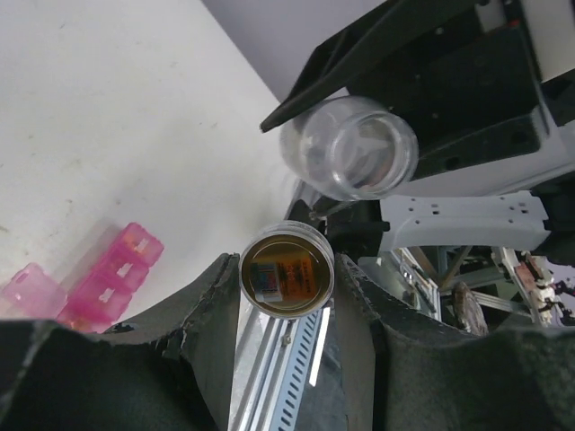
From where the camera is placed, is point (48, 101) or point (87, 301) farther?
point (48, 101)

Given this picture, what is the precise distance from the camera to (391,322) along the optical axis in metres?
0.077

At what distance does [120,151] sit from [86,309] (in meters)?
0.170

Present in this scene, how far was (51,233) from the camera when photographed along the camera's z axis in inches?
11.18

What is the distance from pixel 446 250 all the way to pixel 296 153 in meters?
2.667

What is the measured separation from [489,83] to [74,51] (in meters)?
0.385

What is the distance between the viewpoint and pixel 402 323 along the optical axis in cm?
7.6

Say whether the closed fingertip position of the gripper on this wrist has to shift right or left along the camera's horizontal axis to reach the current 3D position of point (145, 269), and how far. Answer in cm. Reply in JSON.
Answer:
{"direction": "left", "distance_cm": 12.6}

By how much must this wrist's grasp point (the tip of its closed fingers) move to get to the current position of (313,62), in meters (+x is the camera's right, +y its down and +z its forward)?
(0.015, -0.113, 0.063)

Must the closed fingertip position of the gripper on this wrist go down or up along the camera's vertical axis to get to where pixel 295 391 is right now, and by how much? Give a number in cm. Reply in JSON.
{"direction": "down", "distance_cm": 19.5}

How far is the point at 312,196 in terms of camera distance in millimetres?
626

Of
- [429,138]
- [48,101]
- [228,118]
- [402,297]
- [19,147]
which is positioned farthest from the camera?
[402,297]

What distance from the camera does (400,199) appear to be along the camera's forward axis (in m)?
0.439

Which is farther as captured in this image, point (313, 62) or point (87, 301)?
point (87, 301)

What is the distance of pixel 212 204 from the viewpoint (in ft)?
1.425

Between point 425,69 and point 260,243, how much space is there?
137mm

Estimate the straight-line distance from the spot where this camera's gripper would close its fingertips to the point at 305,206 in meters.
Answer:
0.433

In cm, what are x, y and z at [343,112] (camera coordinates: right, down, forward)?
(2.5, -4.7, 15.6)

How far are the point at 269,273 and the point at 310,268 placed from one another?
1.7cm

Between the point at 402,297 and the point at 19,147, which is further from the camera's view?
the point at 402,297

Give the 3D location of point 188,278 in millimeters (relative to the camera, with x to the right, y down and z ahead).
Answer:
(-104, 63, 368)

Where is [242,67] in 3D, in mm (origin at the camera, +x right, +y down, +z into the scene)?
(-78, -259, 602)

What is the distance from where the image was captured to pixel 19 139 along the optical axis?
290 mm

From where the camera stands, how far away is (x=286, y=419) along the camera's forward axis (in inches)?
15.93

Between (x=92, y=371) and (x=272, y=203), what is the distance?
50.1 cm

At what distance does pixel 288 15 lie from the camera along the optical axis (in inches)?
23.75

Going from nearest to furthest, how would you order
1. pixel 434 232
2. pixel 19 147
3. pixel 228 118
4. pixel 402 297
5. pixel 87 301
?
pixel 87 301 → pixel 19 147 → pixel 434 232 → pixel 228 118 → pixel 402 297
